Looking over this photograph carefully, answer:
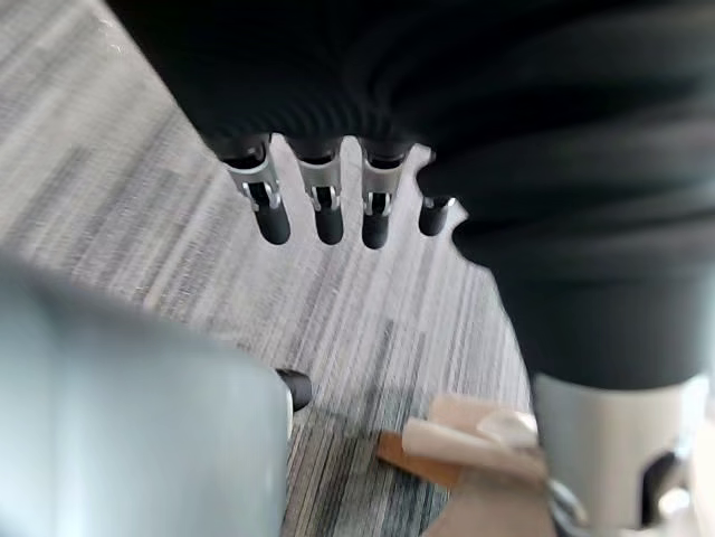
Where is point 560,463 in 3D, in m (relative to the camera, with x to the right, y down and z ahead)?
(0.046, 0.044, 0.081)

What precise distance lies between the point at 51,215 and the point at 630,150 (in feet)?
1.999

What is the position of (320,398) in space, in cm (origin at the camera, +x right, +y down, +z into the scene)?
(-7.3, 18.7, 53.0)

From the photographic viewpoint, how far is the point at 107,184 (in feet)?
1.585

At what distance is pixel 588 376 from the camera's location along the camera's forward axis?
6.7 cm

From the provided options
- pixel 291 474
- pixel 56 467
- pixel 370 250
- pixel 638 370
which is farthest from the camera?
pixel 370 250

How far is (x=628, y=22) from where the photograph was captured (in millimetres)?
40

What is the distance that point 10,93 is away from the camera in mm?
461

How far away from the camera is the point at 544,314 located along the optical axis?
0.066 metres

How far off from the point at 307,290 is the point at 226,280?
126 mm

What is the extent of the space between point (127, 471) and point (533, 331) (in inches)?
7.21

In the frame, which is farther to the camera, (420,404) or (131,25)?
(420,404)

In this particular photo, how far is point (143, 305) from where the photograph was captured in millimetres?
470

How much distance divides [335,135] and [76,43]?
0.687 m

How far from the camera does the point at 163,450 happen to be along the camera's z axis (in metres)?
0.170

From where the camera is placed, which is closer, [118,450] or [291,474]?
[118,450]

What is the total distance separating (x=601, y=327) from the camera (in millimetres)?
61

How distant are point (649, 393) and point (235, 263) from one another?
1.747 ft

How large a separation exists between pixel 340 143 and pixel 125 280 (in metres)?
0.468

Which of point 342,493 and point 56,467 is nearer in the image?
point 56,467

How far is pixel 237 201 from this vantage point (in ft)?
1.801

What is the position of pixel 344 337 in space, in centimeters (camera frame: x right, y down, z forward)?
(-3.7, 9.7, 56.5)

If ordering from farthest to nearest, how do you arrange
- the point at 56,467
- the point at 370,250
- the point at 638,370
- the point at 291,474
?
the point at 370,250
the point at 291,474
the point at 56,467
the point at 638,370
